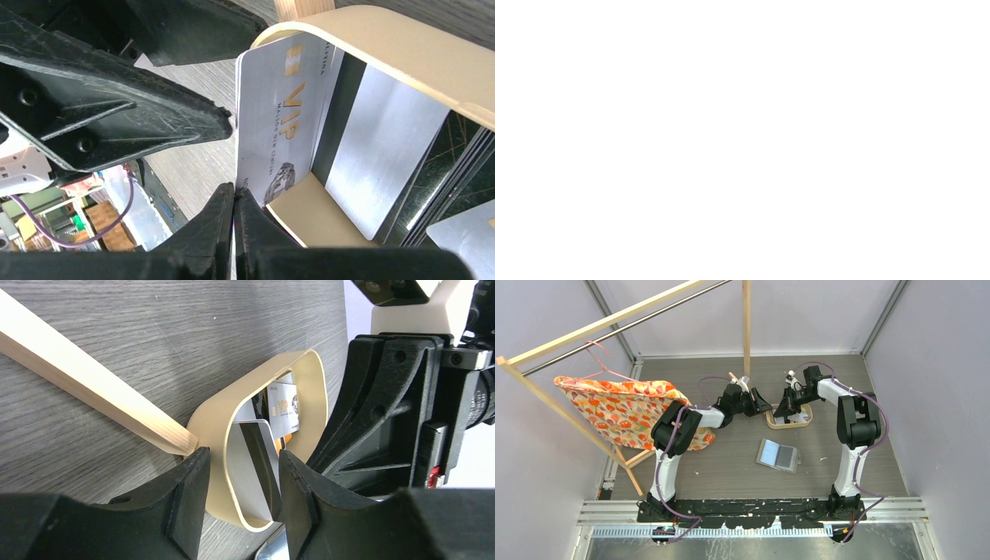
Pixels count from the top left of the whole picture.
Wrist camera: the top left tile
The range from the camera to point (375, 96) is 12.9 centimetres.
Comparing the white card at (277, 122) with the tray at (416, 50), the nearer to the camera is the tray.
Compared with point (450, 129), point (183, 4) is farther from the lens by 3.2 centimetres.
